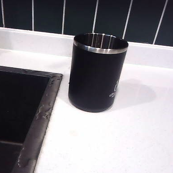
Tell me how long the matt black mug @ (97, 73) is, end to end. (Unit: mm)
134
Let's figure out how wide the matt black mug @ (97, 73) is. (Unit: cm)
7.9
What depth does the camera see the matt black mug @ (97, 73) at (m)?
0.303
